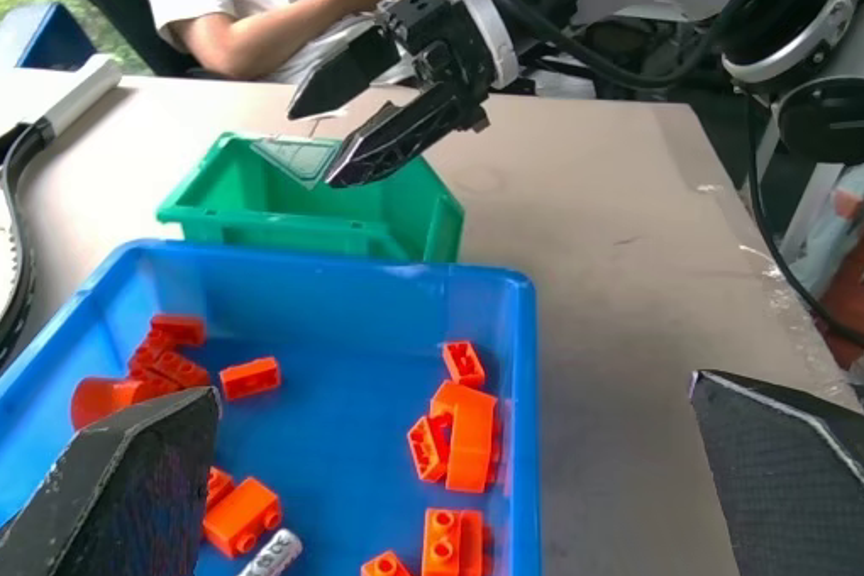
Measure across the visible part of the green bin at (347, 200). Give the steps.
Real span ≈ 17.3 cm
Endpoints: (179, 184), (461, 211)
Apparent span = √((461 − 179)² + (211 − 184)²) = 283 px
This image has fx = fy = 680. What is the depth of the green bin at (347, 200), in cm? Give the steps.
Distance from the camera = focal length × real span ÷ apparent span = 680 × 17.3 ÷ 283 = 41.6 cm
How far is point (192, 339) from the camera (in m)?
0.386
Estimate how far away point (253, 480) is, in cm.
29.4
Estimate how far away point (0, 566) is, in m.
0.058
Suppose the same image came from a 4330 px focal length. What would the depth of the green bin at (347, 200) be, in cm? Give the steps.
Distance from the camera = focal length × real span ÷ apparent span = 4330 × 17.3 ÷ 283 = 264.7 cm
